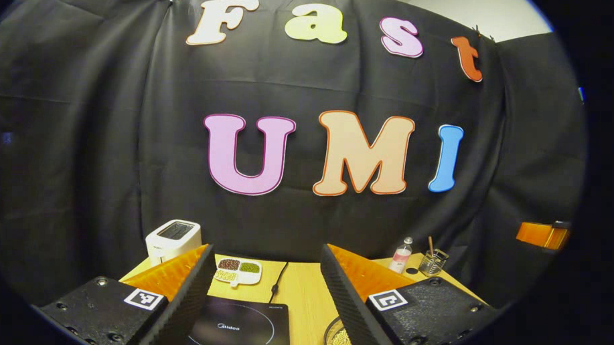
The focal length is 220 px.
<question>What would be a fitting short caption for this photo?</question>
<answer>Robot gripper facing a tabletop cooking setup</answer>
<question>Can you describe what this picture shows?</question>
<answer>A wide-angle view past two orange-and-black gripper fingers shows a wooden table with kitchen items in front of a black curtain decorated with large colorful letters.</answer>
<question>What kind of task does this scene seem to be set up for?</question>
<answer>Probably a cooking task</answer>
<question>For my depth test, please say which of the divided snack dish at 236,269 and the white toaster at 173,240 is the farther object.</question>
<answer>The divided snack dish</answer>
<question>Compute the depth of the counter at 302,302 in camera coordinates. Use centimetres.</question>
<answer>51.4 cm</answer>
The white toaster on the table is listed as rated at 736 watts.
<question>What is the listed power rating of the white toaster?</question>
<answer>The white toaster is listed as rated at 736 watts.</answer>
